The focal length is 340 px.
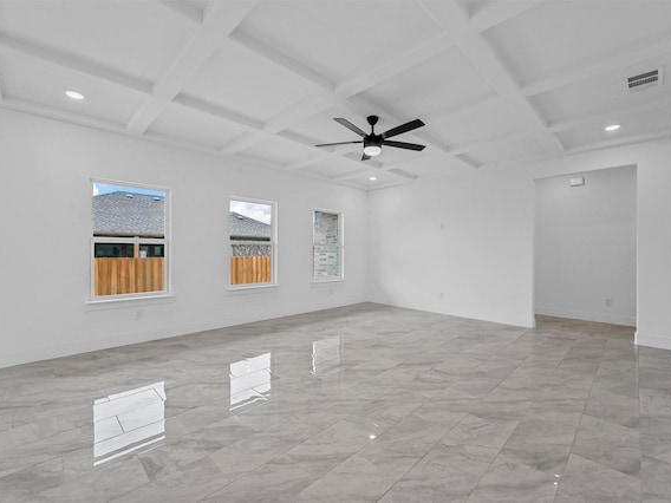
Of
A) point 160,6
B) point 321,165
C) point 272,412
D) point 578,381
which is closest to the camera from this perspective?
point 160,6

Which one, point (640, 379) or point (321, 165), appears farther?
point (321, 165)

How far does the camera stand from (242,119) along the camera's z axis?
4.28 metres

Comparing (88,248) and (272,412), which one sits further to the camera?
(88,248)

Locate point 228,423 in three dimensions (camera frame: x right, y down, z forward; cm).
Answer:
(-82, 132, 261)

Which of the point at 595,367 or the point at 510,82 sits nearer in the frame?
the point at 510,82

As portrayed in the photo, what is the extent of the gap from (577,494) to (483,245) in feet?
16.7

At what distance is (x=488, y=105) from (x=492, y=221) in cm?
312

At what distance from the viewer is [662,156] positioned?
4576 millimetres

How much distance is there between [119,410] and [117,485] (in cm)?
108

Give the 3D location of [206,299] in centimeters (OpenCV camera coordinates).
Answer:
(-212, 79, 561)

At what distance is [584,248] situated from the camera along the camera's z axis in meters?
6.48

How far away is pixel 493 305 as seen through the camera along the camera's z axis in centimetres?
625

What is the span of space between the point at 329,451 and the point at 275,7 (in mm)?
3045

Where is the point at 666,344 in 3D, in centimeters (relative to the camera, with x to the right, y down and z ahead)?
(456, 127, 448)

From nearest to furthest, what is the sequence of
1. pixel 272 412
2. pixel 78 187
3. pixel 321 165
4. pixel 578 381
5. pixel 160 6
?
pixel 160 6 → pixel 272 412 → pixel 578 381 → pixel 78 187 → pixel 321 165

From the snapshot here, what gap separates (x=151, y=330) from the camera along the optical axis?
5.01 meters

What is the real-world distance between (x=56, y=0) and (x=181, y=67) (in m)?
0.86

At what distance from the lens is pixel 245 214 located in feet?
20.5

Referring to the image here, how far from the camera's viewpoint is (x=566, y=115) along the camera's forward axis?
3.97 metres

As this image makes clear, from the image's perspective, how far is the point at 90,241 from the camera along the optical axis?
4.50 metres

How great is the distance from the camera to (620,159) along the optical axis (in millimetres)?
4930

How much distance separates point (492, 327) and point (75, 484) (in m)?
5.66
